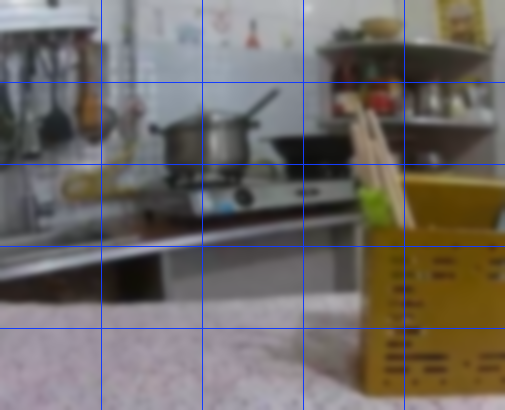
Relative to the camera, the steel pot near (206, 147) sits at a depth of 130.9 cm.
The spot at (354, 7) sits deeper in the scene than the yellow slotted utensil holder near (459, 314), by 179.2 cm.
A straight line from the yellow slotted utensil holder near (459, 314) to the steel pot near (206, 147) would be 104.9 cm long.
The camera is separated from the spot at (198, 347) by 43.6 cm.
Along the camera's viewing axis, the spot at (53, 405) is 32.5 cm out.
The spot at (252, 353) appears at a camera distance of 41.6 cm.
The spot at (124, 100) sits 154.4 cm from the camera.
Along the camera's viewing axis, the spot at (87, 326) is 50.2 cm out.
